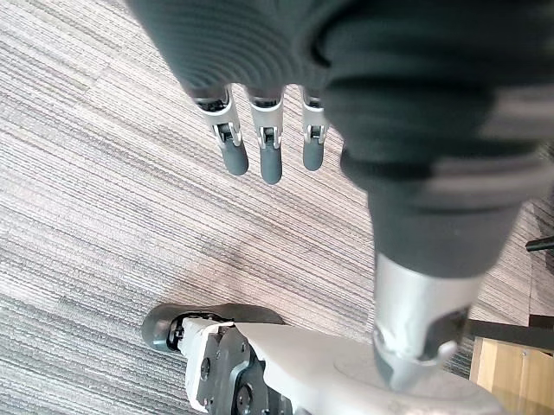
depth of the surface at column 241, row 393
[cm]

13.2 cm or so.

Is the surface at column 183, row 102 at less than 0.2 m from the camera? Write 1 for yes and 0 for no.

0

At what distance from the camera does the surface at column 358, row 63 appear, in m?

Estimated at 0.047 m.

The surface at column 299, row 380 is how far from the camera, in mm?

84 mm from the camera.

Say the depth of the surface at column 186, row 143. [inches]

15.7 in or so.

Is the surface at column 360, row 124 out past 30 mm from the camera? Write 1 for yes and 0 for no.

1

